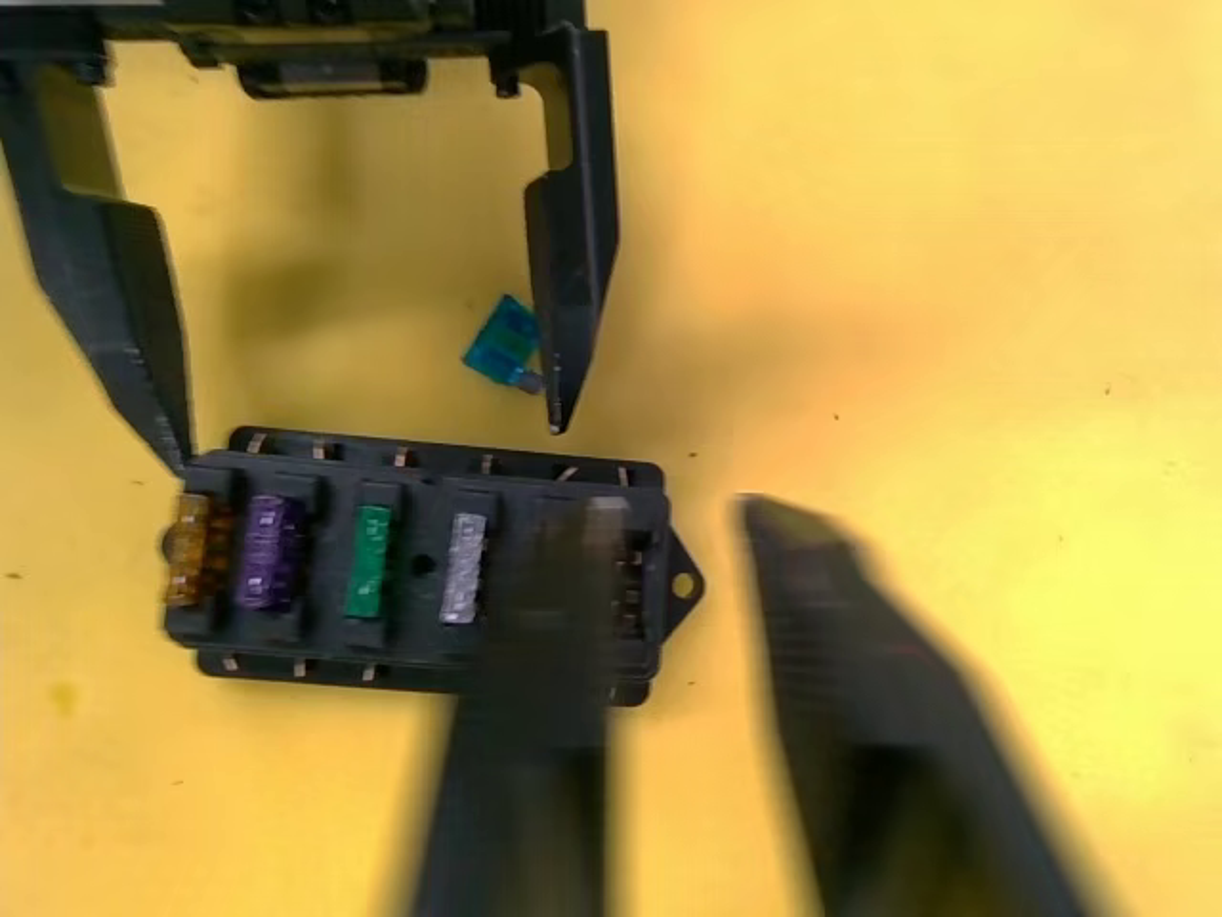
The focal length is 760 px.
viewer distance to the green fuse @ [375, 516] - 14.2 centimetres
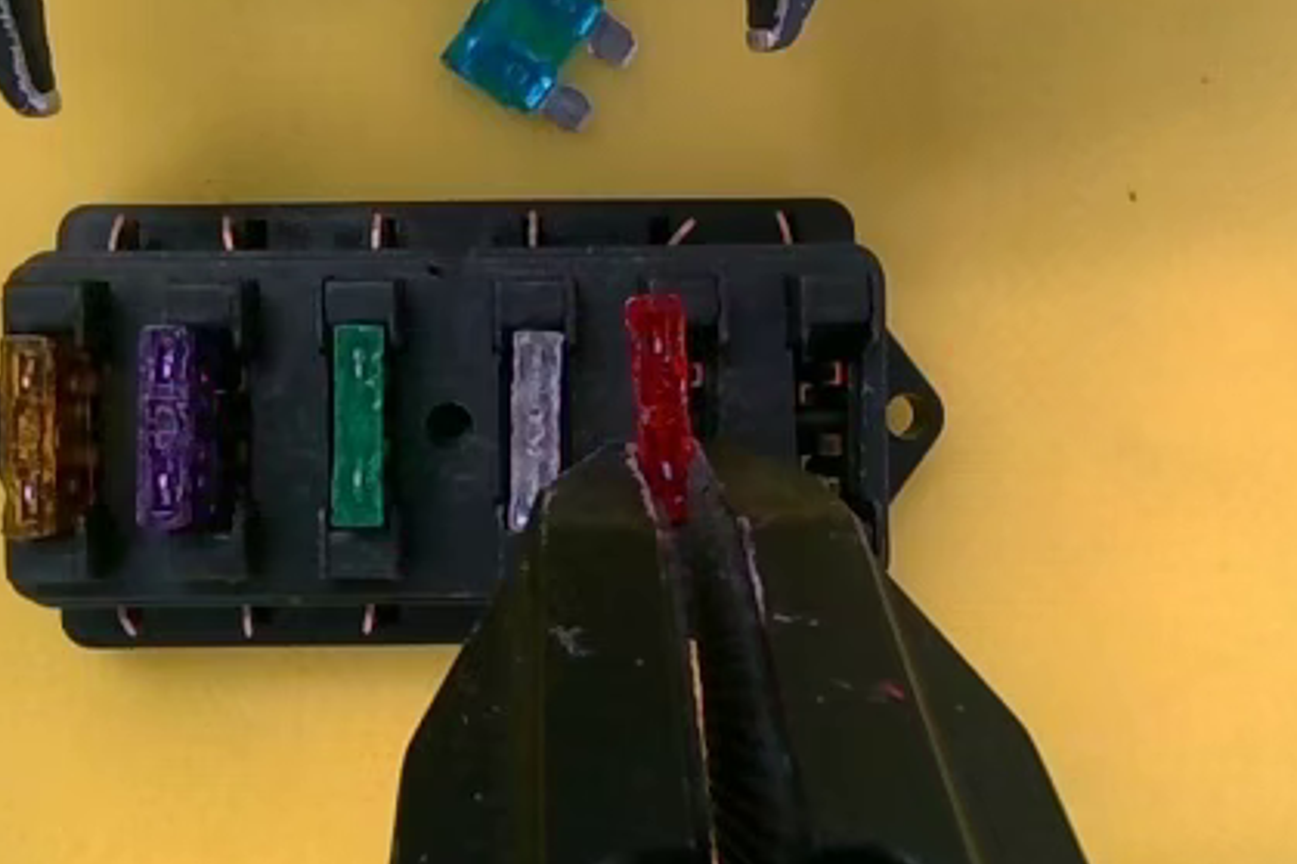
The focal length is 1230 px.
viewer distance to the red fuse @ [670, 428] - 9.7 centimetres
